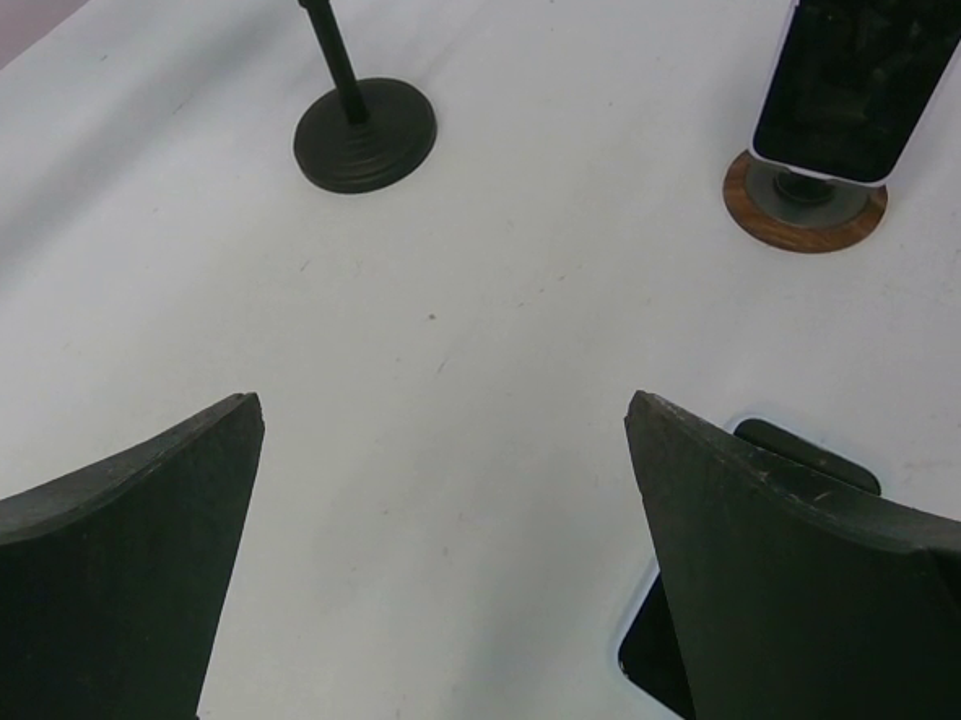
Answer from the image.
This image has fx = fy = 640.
quick one: does the phone located at (872, 36) move right or left to get to the black clamp stand located at (369, 130)?
A: right
B: left
B

The phone located at (872, 36) stays put while the black clamp stand located at (369, 130) is moved to it. Is that move closer to the camera or farther from the camera?
A: closer
B: farther
A

